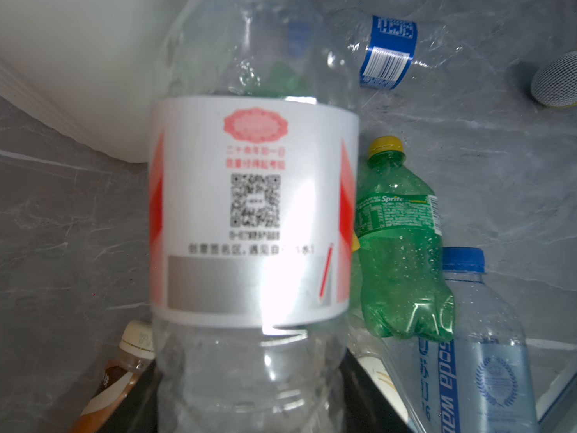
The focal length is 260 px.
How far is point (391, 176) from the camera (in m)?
0.221
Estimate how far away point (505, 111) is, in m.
0.293
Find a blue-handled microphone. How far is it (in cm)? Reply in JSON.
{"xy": [564, 91], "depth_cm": 26.9}
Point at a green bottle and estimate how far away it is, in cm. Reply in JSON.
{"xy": [405, 292], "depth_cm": 18.7}
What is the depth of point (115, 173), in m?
0.251
